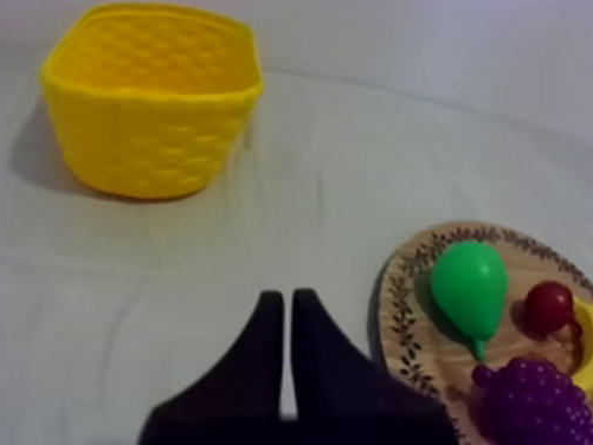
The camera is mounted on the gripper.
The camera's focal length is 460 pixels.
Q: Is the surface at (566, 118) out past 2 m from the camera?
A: no
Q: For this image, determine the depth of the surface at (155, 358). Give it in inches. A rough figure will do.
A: 12 in
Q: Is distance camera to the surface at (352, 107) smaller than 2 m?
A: yes
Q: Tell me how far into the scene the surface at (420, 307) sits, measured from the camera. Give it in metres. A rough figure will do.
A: 0.38 m
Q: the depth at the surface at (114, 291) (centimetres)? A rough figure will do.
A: 33 cm
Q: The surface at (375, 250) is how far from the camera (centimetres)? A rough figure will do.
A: 43 cm
